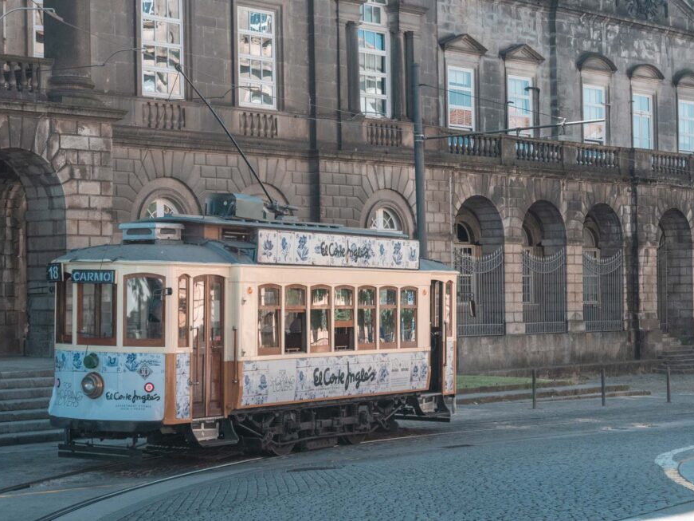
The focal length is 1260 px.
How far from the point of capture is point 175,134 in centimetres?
2963

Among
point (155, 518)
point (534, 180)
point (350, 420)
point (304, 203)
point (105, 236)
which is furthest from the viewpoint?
point (534, 180)

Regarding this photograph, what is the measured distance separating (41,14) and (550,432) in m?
14.5

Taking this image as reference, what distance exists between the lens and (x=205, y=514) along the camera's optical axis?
43.6 feet

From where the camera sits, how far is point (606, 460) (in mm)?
17317

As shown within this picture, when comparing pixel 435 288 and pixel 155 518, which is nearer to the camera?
pixel 155 518

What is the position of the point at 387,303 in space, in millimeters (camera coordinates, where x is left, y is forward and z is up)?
(-673, 20898, -713)

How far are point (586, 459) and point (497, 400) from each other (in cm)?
1239

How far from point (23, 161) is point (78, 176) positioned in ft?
3.82

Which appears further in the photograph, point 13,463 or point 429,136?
point 429,136

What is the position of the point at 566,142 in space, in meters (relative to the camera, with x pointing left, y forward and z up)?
(-7.01, 40.45, 3.77)

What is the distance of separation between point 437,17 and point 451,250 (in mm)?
7284

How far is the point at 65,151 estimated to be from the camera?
25.5 m

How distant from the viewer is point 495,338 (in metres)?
37.3

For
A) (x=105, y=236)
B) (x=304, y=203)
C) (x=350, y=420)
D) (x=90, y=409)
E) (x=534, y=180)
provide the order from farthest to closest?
(x=534, y=180), (x=304, y=203), (x=105, y=236), (x=350, y=420), (x=90, y=409)

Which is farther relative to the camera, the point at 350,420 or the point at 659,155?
the point at 659,155

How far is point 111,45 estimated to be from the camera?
94.1 ft

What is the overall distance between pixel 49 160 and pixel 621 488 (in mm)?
14827

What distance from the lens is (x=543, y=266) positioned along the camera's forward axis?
40.4 meters

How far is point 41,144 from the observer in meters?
25.2

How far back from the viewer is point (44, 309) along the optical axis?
26.8 metres

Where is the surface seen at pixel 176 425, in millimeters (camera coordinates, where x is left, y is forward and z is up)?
(2313, 17088, -2237)

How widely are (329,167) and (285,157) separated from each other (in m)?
1.41
